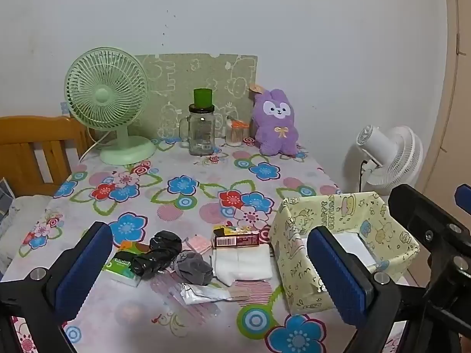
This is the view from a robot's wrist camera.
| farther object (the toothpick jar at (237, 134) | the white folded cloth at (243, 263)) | toothpick jar |
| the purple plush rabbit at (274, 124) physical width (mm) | 130 |
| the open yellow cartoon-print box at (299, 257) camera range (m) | 0.25 |
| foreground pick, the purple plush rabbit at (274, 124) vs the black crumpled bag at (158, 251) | black crumpled bag |
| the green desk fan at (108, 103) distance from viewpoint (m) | 0.51 |
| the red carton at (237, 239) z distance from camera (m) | 0.35 |
